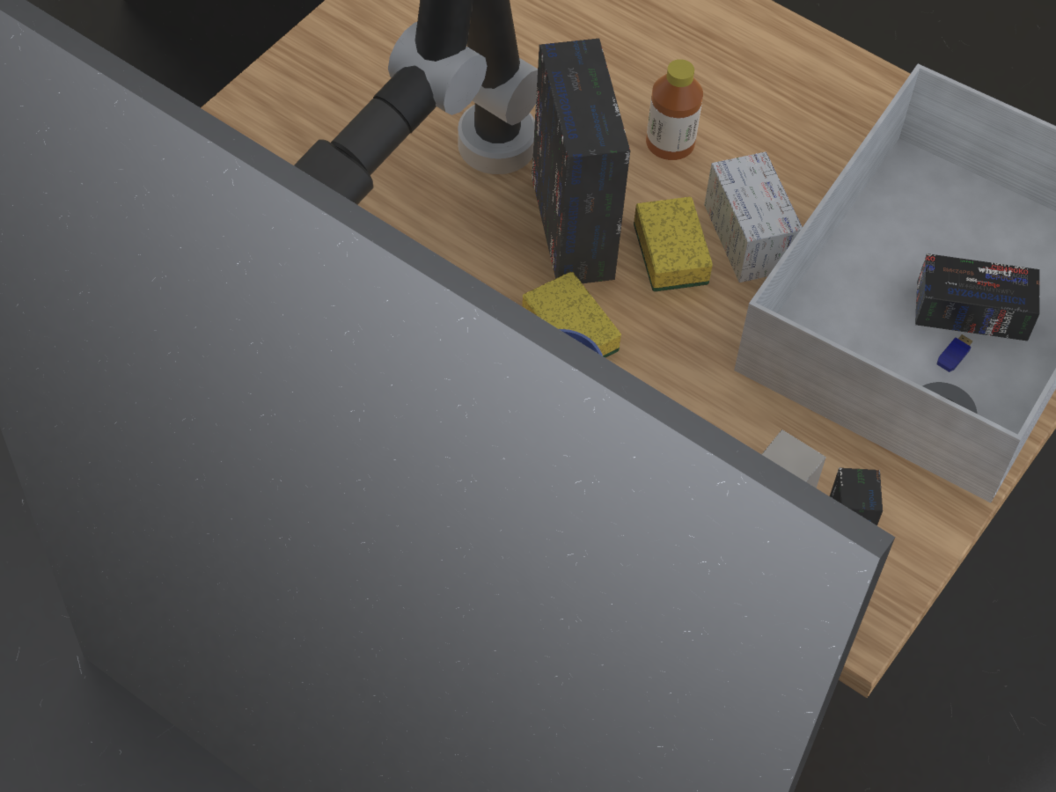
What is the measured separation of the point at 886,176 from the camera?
2168 mm

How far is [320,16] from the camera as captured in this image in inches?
89.85

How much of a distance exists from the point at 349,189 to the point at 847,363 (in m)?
0.528

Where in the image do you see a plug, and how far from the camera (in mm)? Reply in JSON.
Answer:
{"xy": [954, 353], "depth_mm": 2022}

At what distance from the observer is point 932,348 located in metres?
2.033

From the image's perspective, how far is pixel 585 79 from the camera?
1947 mm

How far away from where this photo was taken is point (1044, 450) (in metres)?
2.985

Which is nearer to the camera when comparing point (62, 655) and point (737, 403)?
point (737, 403)

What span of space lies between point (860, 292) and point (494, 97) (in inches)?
17.92

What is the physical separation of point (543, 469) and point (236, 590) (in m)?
0.752

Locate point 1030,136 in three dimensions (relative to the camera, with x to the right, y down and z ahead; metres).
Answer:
(0.556, -0.287, 2.088)

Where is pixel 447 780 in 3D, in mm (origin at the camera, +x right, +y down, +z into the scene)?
(-89, 425, 2085)

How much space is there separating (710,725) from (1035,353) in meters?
0.694

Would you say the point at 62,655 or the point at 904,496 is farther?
the point at 62,655

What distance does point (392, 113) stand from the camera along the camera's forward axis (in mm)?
1884

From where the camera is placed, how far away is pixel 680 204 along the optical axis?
82.30 inches

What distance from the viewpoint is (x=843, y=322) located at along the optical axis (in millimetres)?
2049

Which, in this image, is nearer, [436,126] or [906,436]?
[906,436]
